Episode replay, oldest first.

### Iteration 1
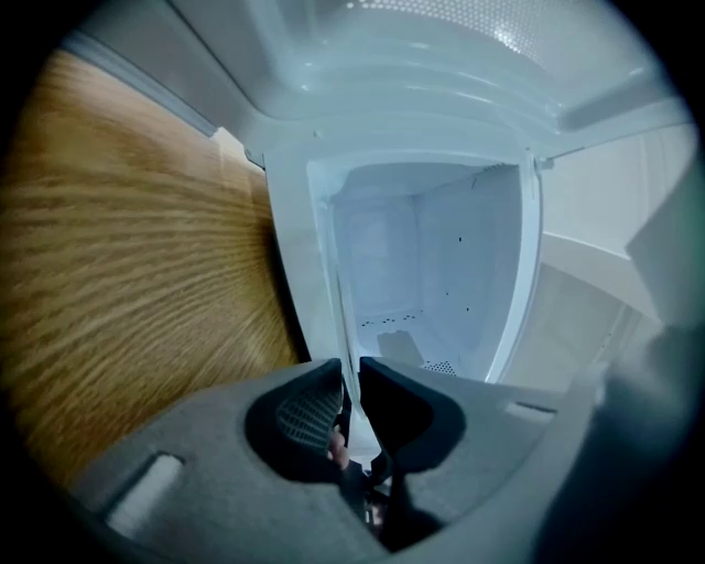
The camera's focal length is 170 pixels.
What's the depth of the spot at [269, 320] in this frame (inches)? 4.6 in
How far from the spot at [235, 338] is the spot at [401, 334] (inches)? 12.7 in

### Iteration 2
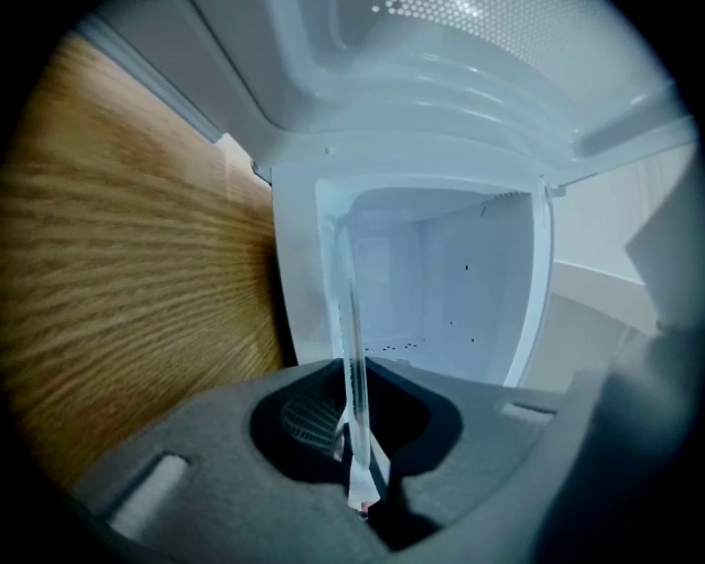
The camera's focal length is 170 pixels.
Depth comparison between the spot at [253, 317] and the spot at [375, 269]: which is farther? the spot at [375, 269]
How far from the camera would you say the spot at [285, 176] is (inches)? 3.4 in
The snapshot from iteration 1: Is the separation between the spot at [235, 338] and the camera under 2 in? no
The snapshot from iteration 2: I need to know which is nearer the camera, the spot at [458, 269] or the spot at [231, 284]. the spot at [231, 284]
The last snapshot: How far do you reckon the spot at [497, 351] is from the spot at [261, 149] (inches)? 10.8 in
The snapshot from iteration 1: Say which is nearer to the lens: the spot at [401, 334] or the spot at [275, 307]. the spot at [275, 307]
